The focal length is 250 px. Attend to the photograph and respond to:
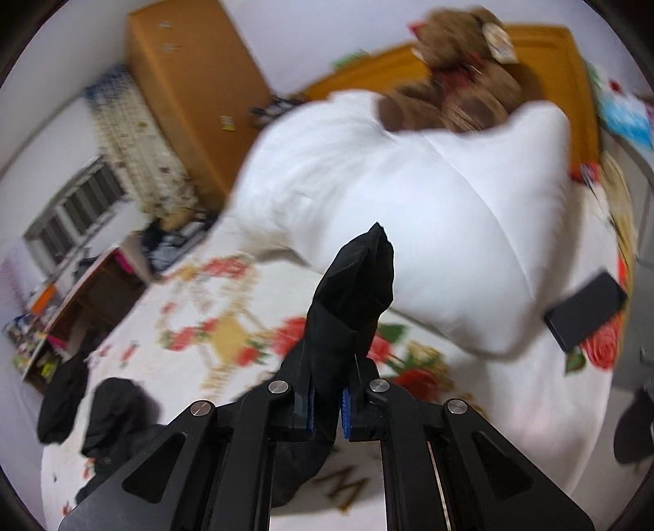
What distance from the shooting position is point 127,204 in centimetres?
144.1

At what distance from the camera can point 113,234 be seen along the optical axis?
1.411m

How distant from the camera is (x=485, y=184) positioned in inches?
9.64

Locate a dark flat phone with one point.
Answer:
(584,311)

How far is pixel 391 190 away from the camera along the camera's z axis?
1.057 feet

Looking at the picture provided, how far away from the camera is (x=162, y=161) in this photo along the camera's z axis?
1431mm

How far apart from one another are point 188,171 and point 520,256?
1.881 metres

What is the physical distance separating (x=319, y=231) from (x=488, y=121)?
15.73 inches

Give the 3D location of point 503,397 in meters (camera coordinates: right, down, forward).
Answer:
(0.212, 0.147, 0.216)

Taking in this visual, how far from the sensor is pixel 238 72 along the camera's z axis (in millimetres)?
1021

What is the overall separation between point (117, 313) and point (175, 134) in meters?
1.293

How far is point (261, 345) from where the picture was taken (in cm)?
47.6

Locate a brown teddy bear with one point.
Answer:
[458, 61]

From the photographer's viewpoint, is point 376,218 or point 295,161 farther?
point 295,161

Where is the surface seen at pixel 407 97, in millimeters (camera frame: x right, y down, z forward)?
(211, -452, 502)

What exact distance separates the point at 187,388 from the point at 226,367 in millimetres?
116

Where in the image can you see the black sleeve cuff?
(355,282)

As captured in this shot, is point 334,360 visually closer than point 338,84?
Yes

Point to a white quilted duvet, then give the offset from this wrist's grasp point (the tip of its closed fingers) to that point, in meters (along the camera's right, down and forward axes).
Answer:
(408, 204), offset (0.105, -0.125, 0.170)

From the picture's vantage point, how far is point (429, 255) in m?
0.270

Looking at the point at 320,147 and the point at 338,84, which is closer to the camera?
the point at 320,147
